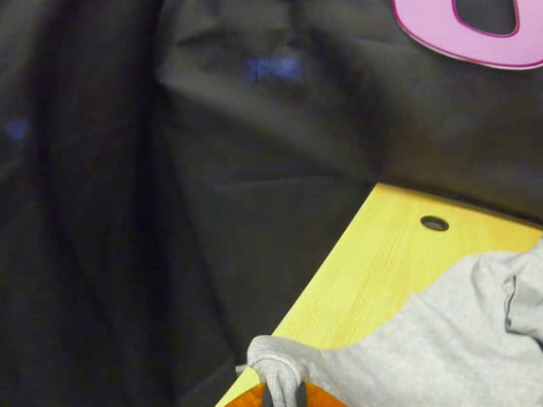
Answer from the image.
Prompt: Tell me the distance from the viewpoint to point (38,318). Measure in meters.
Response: 0.288m

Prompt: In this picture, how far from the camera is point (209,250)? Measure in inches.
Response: 27.1in

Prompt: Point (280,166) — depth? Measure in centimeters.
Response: 59.5cm

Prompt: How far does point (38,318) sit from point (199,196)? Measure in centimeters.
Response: 41.5cm

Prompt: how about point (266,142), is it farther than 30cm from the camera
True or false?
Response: True

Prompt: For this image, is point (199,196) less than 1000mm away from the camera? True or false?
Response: True

